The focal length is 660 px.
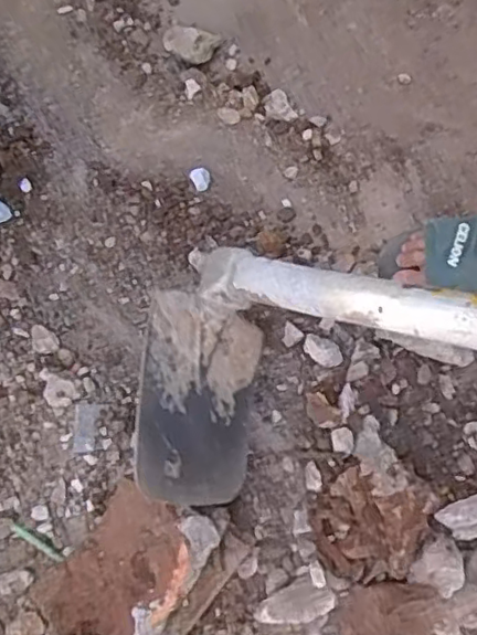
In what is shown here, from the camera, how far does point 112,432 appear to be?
783mm

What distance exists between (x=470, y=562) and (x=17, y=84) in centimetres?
82.7

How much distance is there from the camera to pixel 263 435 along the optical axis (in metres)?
0.80

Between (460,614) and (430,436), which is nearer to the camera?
(460,614)

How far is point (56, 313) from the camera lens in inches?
32.38

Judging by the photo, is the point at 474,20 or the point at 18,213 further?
the point at 474,20

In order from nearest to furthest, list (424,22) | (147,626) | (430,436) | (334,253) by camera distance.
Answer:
(147,626)
(430,436)
(334,253)
(424,22)

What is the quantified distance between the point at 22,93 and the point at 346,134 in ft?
1.48

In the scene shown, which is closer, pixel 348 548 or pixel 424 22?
pixel 348 548

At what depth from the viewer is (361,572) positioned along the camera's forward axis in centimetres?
71.5

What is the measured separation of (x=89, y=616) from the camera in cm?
68.2

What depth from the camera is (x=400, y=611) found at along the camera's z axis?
67.6 centimetres

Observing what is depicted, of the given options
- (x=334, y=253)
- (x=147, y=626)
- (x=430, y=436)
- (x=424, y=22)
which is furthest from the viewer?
(x=424, y=22)

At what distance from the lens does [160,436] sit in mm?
634

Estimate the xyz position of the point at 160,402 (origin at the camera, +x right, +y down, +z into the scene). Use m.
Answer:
(-0.075, 0.081, 0.642)

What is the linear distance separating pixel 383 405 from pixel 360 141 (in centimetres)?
36.6

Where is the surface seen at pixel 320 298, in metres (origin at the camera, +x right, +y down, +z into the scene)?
(0.073, -0.017, 0.592)

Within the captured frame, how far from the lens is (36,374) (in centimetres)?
79.6

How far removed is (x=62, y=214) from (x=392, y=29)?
55.1 cm

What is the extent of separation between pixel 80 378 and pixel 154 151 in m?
0.32

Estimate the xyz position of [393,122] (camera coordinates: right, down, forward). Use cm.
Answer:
(21.5, -27.2, 91.5)

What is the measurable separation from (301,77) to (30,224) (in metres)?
0.43

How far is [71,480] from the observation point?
2.539 ft
